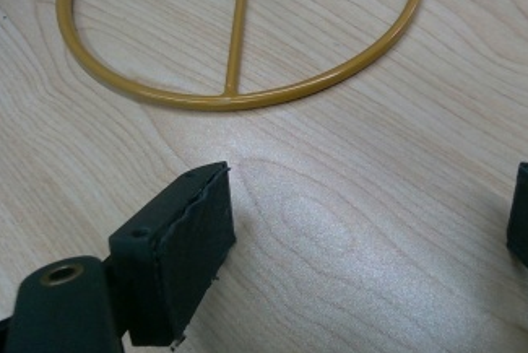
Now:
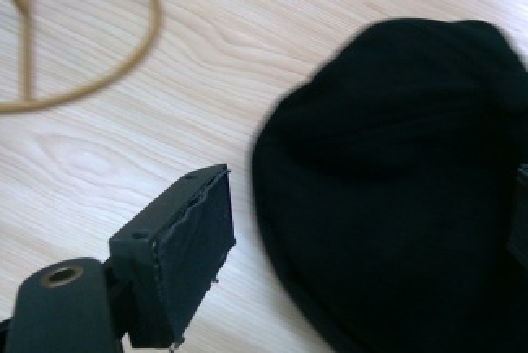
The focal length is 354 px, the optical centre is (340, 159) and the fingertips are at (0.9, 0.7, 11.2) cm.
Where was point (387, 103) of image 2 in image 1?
out of view
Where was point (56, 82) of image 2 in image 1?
[273, 68]
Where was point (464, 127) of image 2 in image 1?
out of view
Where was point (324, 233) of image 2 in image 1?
out of view
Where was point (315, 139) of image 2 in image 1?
out of view
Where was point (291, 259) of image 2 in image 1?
out of view
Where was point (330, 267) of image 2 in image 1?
out of view
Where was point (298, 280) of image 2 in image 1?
out of view
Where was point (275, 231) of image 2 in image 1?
out of view
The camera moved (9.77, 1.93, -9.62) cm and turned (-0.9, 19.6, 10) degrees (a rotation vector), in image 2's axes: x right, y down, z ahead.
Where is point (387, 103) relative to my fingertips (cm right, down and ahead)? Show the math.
In image 1: out of view, so can't triangulate
Depth by eye ≈ 15.1 cm
Right of the camera = (x − centre x) × depth / focal length = (387 − 340) × 15.1 / 354 = 2.0 cm
Down from the camera = (y − centre y) × depth / focal length = (103 − 159) × 15.1 / 354 = -2.4 cm
From the fingertips = (right, down, depth) − fingertips = (2.0, -2.4, 15.1) − (0.9, 0.7, 11.2) = (1.1, -3.1, 3.9) cm
Between the fingers? no
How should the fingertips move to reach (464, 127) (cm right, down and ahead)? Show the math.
In image 1: out of view, so can't triangulate
Depth by eye ≈ 14.8 cm
Right of the camera = (x − centre x) × depth / focal length = (464 − 340) × 14.8 / 354 = 5.2 cm
Down from the camera = (y − centre y) × depth / focal length = (127 − 159) × 14.8 / 354 = -1.3 cm
From the fingertips = (right, down, depth) − fingertips = (5.2, -1.3, 14.8) − (0.9, 0.7, 11.2) = (4.3, -2.0, 3.6) cm
Between the fingers? no
